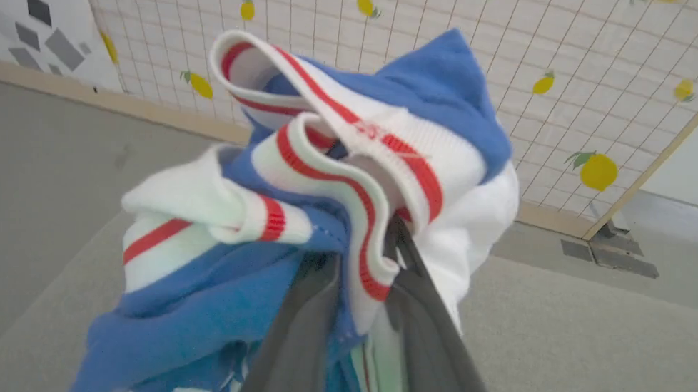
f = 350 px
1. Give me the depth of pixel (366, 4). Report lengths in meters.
I'd estimate 0.637 meters.
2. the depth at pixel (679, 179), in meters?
About 0.919 meters.
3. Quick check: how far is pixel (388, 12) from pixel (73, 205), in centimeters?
Estimated: 79.7 centimeters.
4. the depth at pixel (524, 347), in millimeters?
273 millimeters, roughly.
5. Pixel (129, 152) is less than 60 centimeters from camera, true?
No
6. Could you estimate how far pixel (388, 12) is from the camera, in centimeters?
Maybe 64.0 centimeters.
